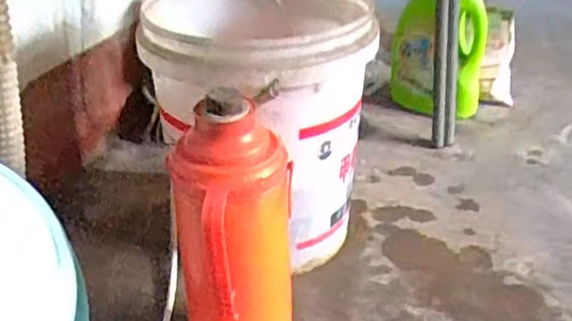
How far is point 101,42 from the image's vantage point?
1.165m

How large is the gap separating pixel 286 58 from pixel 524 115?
722 millimetres

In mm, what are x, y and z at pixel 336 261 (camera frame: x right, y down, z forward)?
(72, 145, 966)

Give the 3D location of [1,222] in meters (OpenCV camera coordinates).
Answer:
(-0.298, 0.065, 0.688)

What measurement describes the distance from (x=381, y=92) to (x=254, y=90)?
2.008 ft

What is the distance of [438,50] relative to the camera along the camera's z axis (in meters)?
1.346

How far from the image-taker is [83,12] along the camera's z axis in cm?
109.8

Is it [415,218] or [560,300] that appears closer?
[560,300]

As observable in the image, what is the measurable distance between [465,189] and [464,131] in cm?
20.0

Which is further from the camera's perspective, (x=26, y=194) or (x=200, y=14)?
(x=200, y=14)

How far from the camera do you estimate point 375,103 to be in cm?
131.5

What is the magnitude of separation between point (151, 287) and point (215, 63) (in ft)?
1.106

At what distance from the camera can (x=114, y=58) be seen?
119.8cm

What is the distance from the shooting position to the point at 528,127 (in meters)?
1.256

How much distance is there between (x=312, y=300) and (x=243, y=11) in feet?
1.403

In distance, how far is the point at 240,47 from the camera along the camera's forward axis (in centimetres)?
74.1

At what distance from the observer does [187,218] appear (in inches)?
27.55

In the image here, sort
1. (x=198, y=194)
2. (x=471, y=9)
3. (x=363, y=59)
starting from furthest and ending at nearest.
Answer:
(x=471, y=9)
(x=363, y=59)
(x=198, y=194)

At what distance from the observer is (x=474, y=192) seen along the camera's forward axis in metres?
1.092

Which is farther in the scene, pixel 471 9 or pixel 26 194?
pixel 471 9

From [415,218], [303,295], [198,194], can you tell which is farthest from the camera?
[415,218]

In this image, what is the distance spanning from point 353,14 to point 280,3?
11.0 cm

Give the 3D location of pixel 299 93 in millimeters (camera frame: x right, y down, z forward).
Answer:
(15, -77, 779)
